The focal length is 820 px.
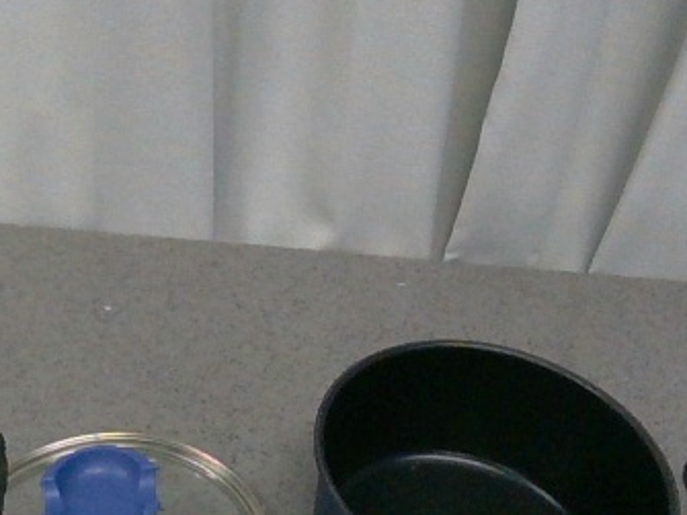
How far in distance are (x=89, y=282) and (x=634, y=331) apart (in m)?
0.430

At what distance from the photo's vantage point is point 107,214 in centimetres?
68.7

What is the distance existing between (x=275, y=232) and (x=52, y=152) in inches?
7.83

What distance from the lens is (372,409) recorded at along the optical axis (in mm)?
455

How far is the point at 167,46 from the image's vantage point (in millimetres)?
610

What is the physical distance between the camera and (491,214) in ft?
2.270

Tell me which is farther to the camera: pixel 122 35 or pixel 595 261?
pixel 595 261

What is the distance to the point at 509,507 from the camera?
47.2cm

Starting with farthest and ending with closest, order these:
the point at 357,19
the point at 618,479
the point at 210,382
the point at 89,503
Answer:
1. the point at 357,19
2. the point at 210,382
3. the point at 618,479
4. the point at 89,503

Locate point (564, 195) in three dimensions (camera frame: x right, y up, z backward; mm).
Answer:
(182, 50, -701)

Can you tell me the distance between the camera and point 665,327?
67.4 cm

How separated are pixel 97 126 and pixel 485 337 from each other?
34.6 cm

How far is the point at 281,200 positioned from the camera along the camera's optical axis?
69.5 centimetres

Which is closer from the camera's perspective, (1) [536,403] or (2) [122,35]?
(1) [536,403]

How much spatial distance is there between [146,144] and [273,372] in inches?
8.72

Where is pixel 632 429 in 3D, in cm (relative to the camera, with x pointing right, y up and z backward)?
(14.5, -8.7, -42.4)

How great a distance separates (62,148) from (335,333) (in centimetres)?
27.1

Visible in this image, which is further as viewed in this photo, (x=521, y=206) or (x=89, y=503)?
(x=521, y=206)

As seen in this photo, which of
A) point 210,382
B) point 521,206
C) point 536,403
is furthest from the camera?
point 521,206

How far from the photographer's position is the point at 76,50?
61.5 centimetres

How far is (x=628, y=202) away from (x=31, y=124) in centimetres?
48.6

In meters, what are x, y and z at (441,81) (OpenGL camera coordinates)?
(0.072, 0.131, -0.627)

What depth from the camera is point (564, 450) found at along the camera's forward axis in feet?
1.523
